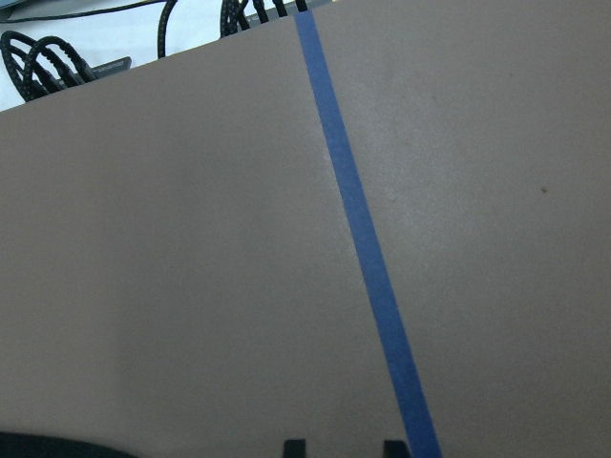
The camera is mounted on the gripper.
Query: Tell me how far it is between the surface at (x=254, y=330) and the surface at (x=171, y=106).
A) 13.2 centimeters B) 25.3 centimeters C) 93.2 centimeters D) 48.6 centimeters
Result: A
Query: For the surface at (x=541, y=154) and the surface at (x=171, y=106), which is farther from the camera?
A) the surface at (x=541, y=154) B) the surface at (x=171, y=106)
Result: B
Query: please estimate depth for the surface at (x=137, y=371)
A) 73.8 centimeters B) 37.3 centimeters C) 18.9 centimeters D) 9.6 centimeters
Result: C
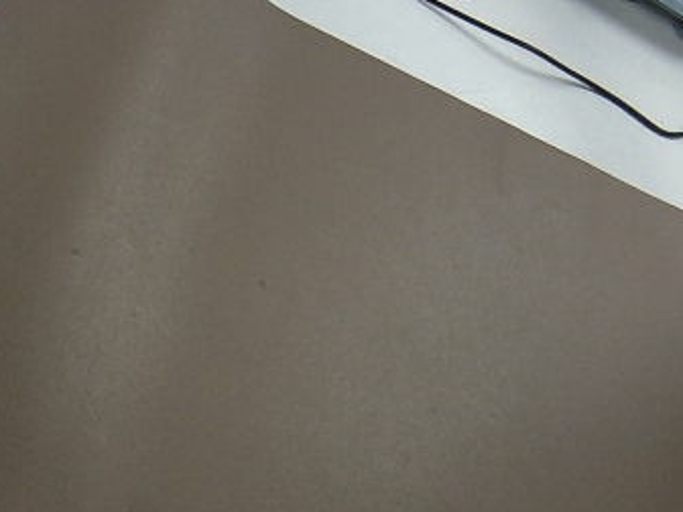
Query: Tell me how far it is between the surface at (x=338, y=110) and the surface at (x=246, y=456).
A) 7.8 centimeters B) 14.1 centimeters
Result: B
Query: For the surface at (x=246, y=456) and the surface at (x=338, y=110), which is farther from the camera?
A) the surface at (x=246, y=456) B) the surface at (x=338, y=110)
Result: B
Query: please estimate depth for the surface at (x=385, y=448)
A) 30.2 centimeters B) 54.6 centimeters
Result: A
